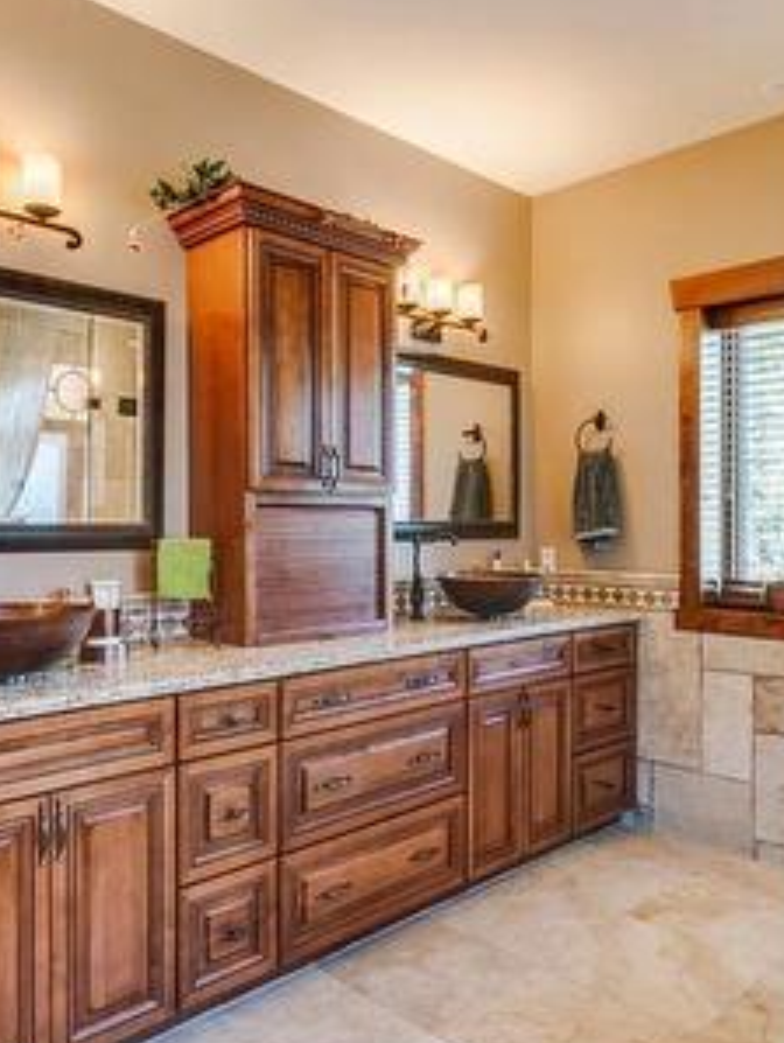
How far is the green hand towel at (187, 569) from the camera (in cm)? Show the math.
Endpoints: (184, 536), (184, 601)
Actual size ~ 19.6 cm
Size in pixels = 601 - 536 = 65 px
Focal length ~ 860 px
Depth = focal length * actual size / size in pixels = 860 * 19.6 / 65 = 259.3 cm
